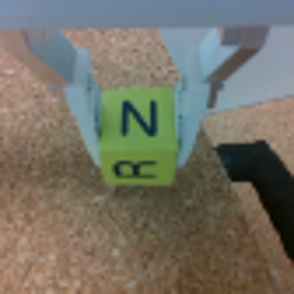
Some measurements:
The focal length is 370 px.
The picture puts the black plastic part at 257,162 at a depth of 29.4 cm.
